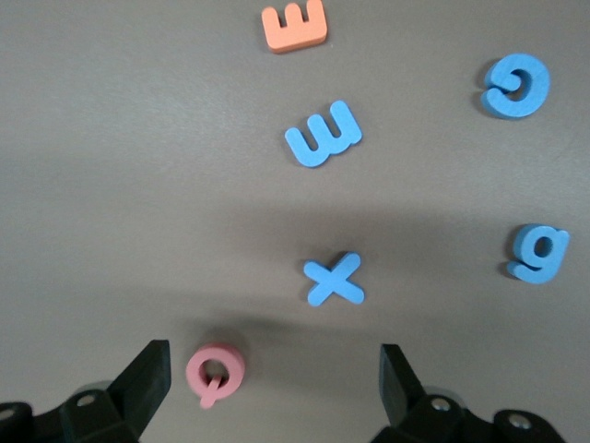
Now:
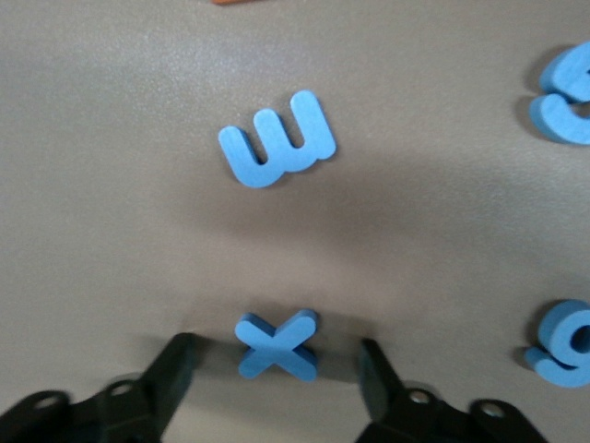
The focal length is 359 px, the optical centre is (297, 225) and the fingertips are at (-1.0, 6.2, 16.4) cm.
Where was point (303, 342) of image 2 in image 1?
[352, 274]
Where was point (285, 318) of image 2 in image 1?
[338, 259]
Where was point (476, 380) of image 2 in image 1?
[476, 292]
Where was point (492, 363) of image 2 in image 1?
[486, 277]
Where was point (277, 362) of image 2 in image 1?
[335, 290]
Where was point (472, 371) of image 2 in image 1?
[472, 285]
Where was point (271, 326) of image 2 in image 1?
[328, 266]
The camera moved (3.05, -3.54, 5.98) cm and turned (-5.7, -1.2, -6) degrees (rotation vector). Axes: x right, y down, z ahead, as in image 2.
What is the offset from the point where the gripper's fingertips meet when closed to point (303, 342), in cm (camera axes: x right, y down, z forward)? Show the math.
In image 1: (352, 274)
Lens distortion: small
With the camera's turn undone = (352, 274) rotated by (5.7, 1.2, 6) degrees = (356, 244)
Shift in y = 244 - 342 = -98 px
Pixels from centre = 244 - 225 = 19 px
Depth = (focal length * move down - pixels from centre * move ahead) / shift = (359 * (-3.54) - 19 * 5.98) / (-98) = (-1270.86 - 113.62) / (-98) = -1384.48 / (-98) = 14.1 cm
Right of the camera = (x - centre x) * depth / focal length = (303 - 297) * 14.1 / 359 = 0.2 cm
Down from the camera = (y - centre y) * depth / focal length = (342 - 225) * 14.1 / 359 = 4.6 cm
From the fingertips = (right, down, depth) - fingertips = (0.2, 4.6, 14.1) - (-1.0, 6.2, 16.4) = (1.2, -1.6, -2.3) cm
Between the fingers? maybe
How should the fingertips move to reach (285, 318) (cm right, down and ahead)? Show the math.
In image 1: (338, 259)
Lens distortion: small
With the camera's turn undone = (338, 259) rotated by (5.7, 1.2, 6) degrees = (343, 228)
Shift in y = 228 - 318 = -90 px
Pixels from centre = 228 - 225 = 3 px
Depth = (focal length * move down - pixels from centre * move ahead) / shift = (359 * (-3.54) - 3 * 5.98) / (-90) = (-1270.86 - 17.94) / (-90) = -1288.8 / (-90) = 14.3 cm
Right of the camera = (x - centre x) * depth / focal length = (285 - 297) * 14.3 / 359 = -0.5 cm
Down from the camera = (y - centre y) * depth / focal length = (318 - 225) * 14.3 / 359 = 3.7 cm
From the fingertips = (right, down, depth) - fingertips = (-0.5, 3.7, 14.3) - (-1.0, 6.2, 16.4) = (0.5, -2.5, -2.1) cm
Between the fingers? no
